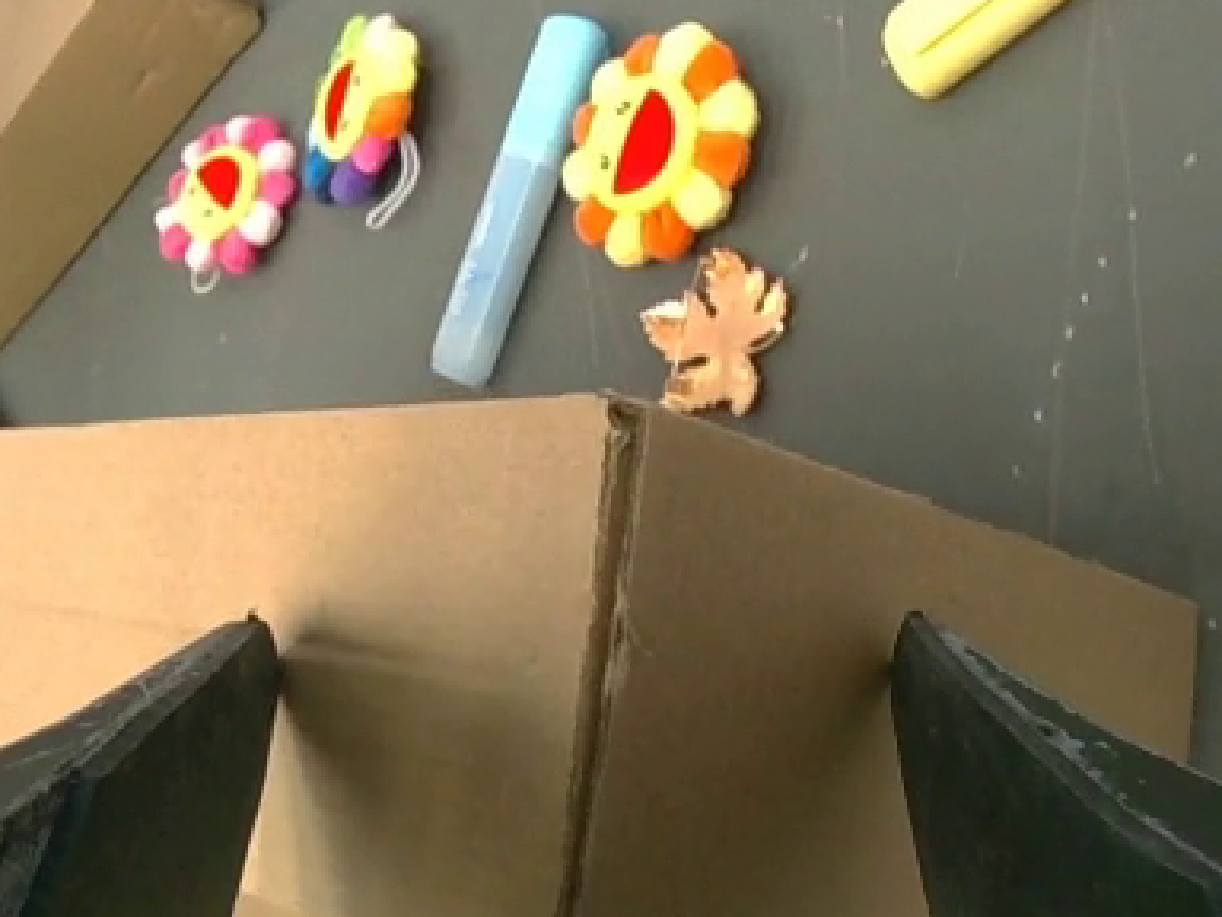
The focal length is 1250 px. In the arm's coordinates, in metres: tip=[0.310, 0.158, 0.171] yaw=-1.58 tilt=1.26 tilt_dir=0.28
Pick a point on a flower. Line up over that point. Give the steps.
Flower: at (669, 116)
Where the gripper would land: (586, 648)
Offset right in the picture: about -0.086 m, after correcting for the viewing angle (in raw pixels, the point is right of the landing spot)
Offset up in the picture: about 0.167 m
Picture right, in the arm's axes = (cos(yaw), sin(yaw)) = (cos(-1.58), sin(-1.58)) = (-0.009, -1.000)
Picture up, in the arm's axes = (-sin(yaw), cos(yaw)) = (1.000, -0.009)
Move = offset right * picture right + offset up * picture up = -0.086 * (-0.009, -1.000) + 0.167 * (1.000, -0.009) = (0.168, 0.084) m
Goal = tip + move = (0.310, 0.158) + (0.168, 0.084) = (0.478, 0.242) m
Length of the move = sqrt(0.168^2 + 0.084^2) = 0.188 m
Already lined up (within 0.02 m)? 0.188 >= 0.02, so no
